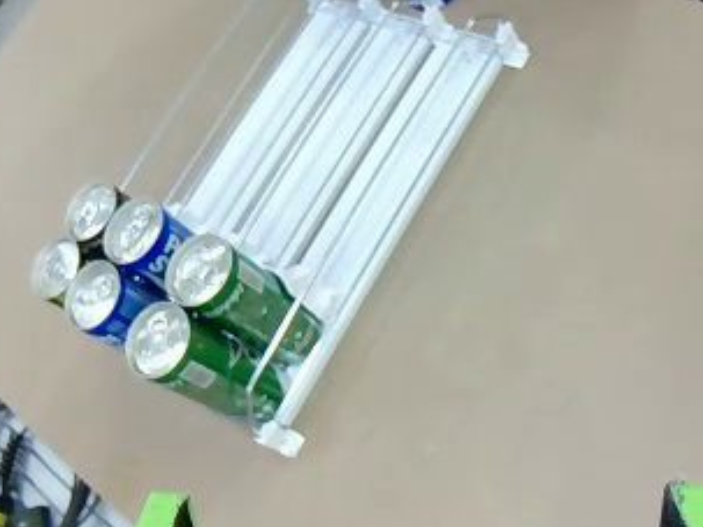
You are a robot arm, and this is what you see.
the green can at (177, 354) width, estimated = 5 cm
